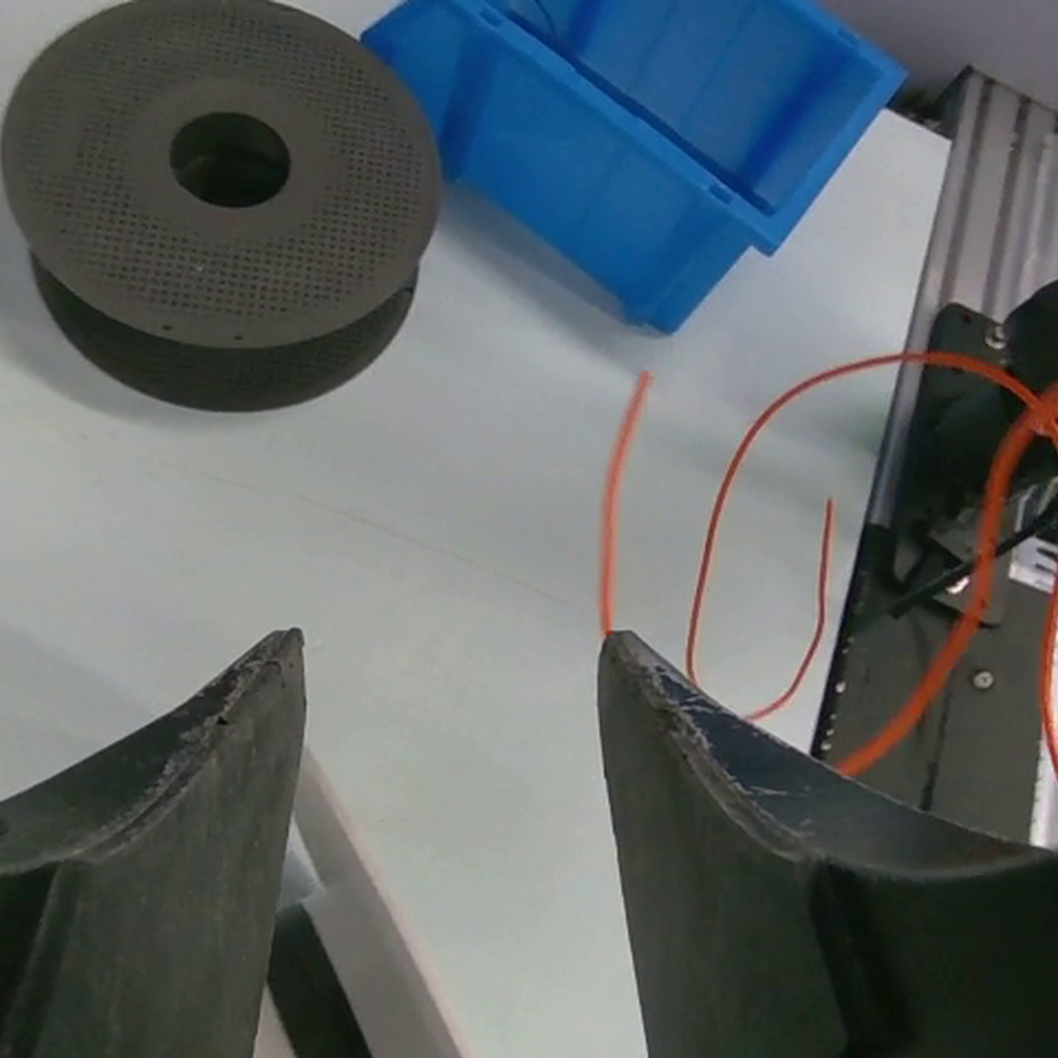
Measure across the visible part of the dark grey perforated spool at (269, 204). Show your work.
Physical size ~ 18.8 cm
Endpoints: (12, 204), (437, 204)
Apparent size = 437 - 12 = 425 px
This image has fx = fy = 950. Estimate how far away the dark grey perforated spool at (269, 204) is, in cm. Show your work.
Depth = focal length * physical size / apparent size = 950 * 18.8 / 425 = 42.0 cm
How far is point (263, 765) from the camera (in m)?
0.114
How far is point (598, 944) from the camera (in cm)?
42.1
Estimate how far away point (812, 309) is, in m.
0.568
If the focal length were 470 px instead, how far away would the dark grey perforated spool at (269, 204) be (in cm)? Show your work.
Depth = focal length * physical size / apparent size = 470 * 18.8 / 425 = 20.8 cm
